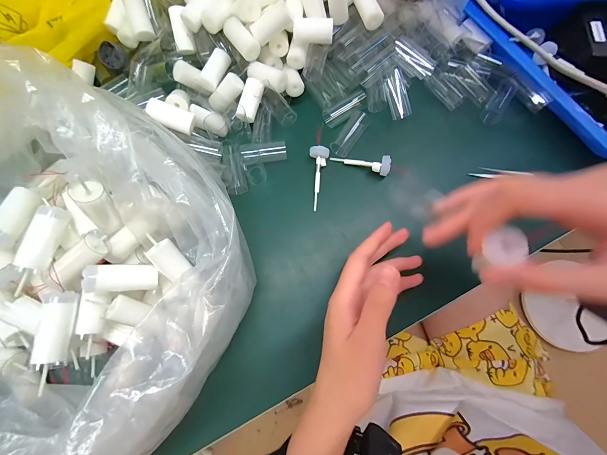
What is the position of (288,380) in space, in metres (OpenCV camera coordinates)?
(-0.015, 0.163, 0.295)

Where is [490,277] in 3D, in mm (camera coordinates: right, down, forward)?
(109, 29, 162)

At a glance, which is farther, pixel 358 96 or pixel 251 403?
pixel 358 96

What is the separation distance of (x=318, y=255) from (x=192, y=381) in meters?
0.151

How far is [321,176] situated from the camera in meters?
0.297

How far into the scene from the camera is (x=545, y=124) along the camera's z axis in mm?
317

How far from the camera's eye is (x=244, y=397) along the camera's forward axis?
272 millimetres

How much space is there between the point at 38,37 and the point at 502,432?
0.633m

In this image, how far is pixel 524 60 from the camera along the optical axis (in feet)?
0.980

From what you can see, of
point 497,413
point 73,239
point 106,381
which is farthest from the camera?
point 497,413

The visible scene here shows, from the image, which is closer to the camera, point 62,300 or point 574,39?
point 62,300

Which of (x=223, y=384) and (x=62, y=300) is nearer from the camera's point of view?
(x=62, y=300)

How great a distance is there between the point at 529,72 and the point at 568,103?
0.050 metres

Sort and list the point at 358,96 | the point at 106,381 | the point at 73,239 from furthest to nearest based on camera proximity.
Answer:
the point at 358,96 > the point at 73,239 > the point at 106,381

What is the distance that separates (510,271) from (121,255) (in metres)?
0.284

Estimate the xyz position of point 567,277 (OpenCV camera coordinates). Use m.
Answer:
(0.135, 0.026, 0.142)

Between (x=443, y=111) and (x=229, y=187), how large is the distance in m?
0.257

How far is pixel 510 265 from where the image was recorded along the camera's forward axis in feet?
0.510

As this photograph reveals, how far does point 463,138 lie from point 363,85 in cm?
12.7

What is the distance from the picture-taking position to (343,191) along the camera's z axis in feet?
0.970

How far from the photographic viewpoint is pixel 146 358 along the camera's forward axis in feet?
0.542

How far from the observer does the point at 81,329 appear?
8.19 inches

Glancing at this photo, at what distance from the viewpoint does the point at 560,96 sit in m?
0.288
